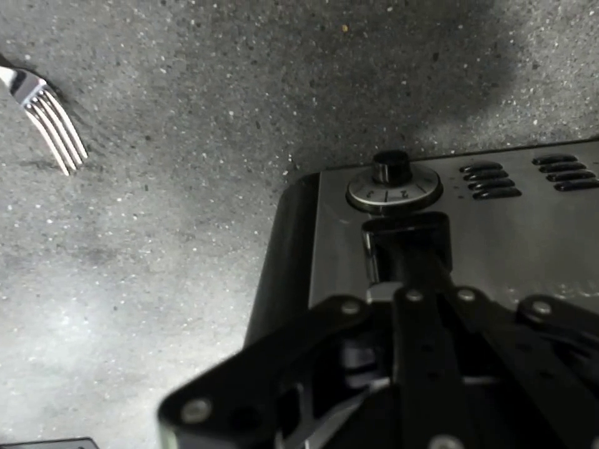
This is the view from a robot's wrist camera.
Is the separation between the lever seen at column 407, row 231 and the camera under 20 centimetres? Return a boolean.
True

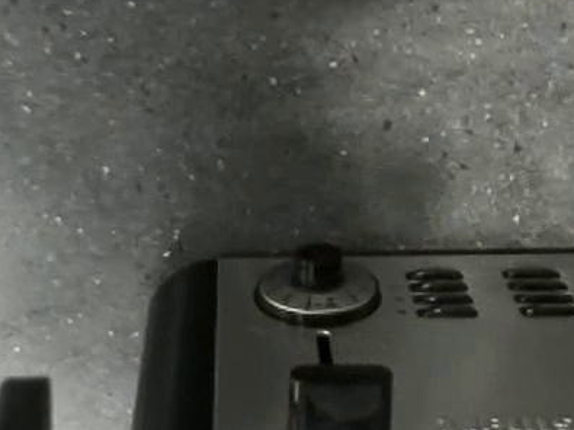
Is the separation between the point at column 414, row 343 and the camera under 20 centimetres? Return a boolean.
False

